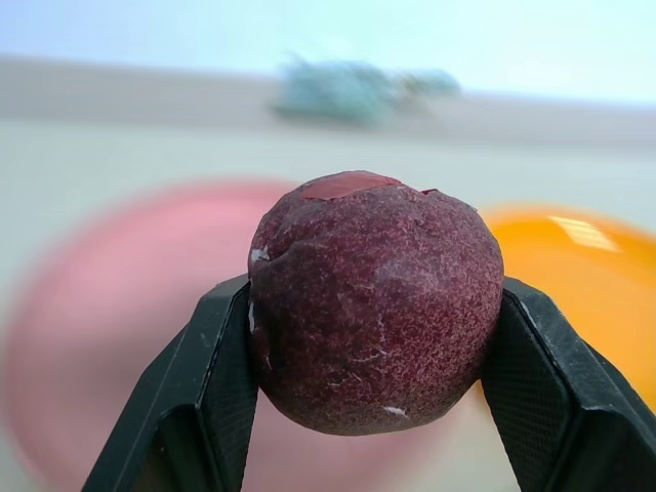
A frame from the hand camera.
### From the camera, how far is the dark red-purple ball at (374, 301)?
6.8 centimetres

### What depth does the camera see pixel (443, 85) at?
54.5 centimetres

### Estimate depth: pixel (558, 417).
6.2 centimetres

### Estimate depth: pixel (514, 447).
7.4 centimetres

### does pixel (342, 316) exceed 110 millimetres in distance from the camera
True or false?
False

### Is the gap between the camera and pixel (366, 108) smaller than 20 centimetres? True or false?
False

